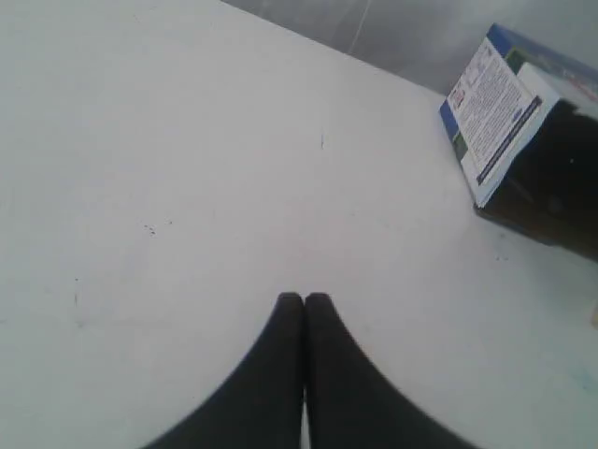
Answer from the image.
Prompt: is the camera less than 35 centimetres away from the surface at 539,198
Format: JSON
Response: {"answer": false}

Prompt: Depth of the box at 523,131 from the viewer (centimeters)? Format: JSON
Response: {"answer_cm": 45.4}

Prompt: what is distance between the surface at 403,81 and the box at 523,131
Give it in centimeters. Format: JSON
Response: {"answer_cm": 31.4}

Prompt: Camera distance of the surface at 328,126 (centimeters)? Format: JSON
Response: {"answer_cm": 51.5}

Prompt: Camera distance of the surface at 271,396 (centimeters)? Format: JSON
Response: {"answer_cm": 7.2}

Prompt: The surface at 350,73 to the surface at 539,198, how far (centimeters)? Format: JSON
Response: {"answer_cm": 30.5}

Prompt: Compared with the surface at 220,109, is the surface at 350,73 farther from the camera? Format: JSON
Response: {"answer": true}

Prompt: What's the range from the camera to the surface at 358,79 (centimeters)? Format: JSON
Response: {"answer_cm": 66.9}

